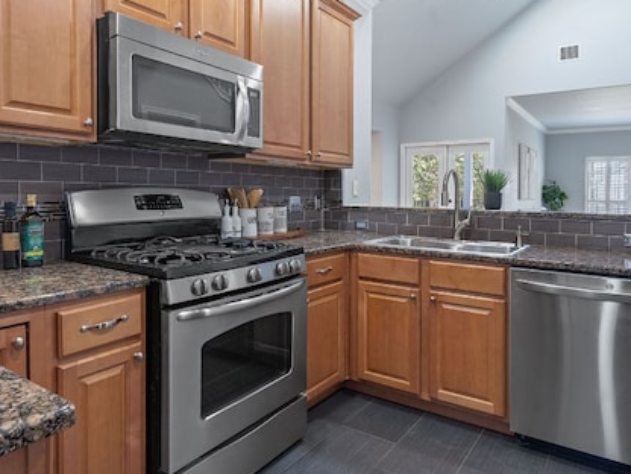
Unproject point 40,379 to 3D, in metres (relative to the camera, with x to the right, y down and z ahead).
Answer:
(-0.78, 0.40, 1.39)

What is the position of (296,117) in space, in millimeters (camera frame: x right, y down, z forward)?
(-108, -709, 2708)

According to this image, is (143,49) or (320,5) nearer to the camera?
(143,49)

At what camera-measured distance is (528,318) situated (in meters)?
2.08

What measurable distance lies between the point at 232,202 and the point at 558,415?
1.94 m

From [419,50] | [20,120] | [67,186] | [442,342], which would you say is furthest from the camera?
[419,50]

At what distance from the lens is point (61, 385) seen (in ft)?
4.71

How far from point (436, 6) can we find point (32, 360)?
5.70m

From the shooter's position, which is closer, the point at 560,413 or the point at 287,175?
the point at 560,413

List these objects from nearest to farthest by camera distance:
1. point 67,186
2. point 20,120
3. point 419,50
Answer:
point 20,120 → point 67,186 → point 419,50

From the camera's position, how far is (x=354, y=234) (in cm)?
310

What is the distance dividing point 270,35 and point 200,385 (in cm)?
181

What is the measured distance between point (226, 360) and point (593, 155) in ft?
33.2

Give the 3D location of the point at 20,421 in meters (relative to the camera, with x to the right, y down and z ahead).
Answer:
(-0.37, 0.23, 0.62)

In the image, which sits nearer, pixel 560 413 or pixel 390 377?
pixel 560 413

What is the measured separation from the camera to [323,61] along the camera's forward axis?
9.51 ft

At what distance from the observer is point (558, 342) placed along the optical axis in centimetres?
201

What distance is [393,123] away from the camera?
7.70 m

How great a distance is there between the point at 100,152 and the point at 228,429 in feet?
4.26

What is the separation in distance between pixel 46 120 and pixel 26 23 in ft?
1.06

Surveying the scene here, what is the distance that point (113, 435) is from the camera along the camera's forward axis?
5.15ft

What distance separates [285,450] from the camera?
2.17 m

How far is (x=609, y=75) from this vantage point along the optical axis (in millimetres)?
5866
